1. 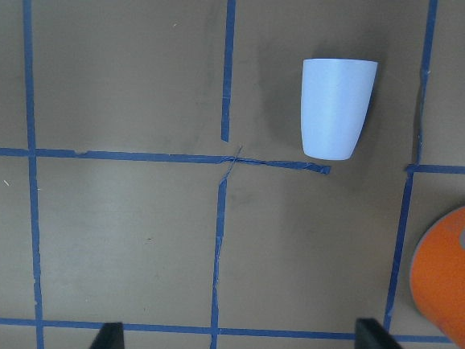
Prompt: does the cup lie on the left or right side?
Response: right

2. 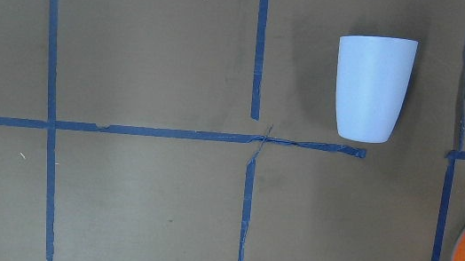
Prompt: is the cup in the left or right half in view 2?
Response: right

